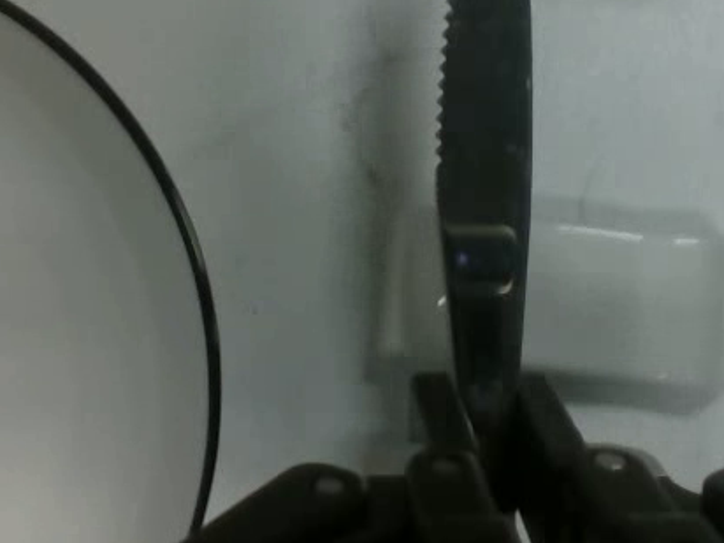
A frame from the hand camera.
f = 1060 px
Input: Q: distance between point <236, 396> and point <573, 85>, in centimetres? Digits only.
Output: 9.9
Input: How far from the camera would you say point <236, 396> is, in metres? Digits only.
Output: 0.224
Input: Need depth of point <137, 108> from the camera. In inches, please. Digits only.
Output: 9.0
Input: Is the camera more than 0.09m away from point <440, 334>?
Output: Yes
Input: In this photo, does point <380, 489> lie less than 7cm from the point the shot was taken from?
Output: No
